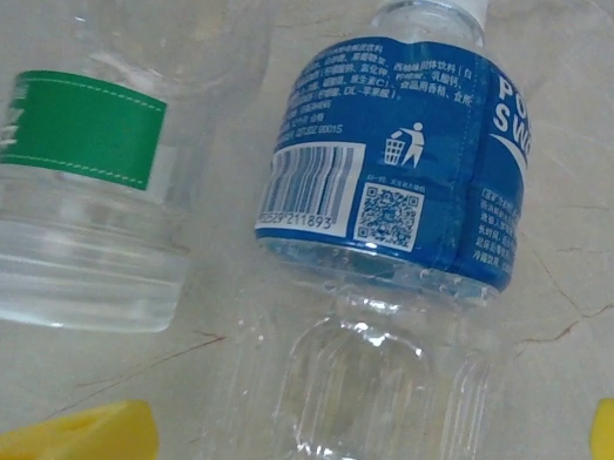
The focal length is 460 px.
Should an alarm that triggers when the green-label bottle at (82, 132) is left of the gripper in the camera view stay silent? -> No.
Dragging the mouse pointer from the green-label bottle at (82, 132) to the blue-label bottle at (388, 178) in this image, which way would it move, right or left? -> Right.
